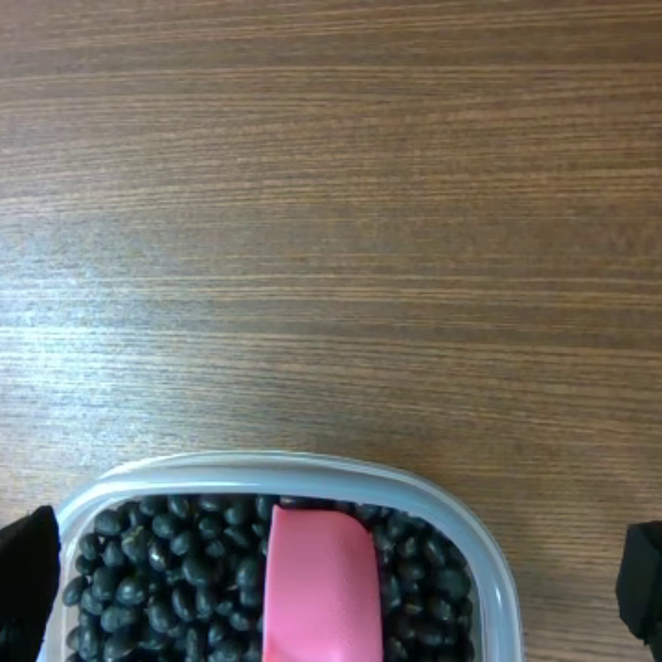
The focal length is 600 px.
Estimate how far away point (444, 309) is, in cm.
25.3
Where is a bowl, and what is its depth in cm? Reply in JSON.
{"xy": [291, 475], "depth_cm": 18.8}
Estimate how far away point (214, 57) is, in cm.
28.9
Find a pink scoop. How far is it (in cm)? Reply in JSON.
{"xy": [320, 569], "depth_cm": 18.7}
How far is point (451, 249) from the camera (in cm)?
25.5
